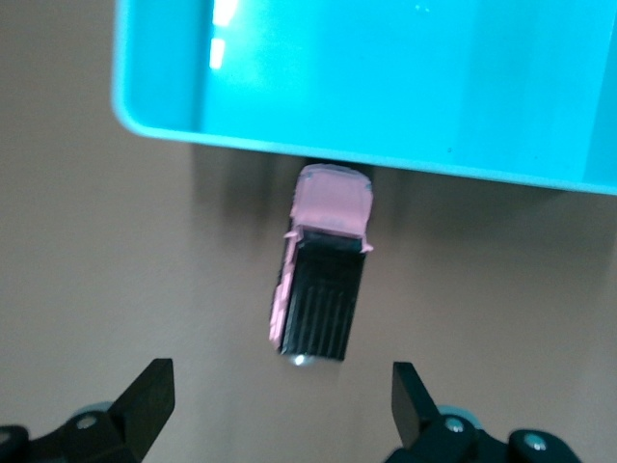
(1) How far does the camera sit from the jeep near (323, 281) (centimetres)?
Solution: 23.5 centimetres.
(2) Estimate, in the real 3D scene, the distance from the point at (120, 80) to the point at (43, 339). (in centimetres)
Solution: 20.7 centimetres.
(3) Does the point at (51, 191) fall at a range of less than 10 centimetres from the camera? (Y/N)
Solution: N.
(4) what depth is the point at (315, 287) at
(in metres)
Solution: 0.235 metres.
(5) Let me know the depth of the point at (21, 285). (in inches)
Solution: 10.0 inches.
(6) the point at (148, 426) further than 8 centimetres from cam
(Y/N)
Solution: Y.
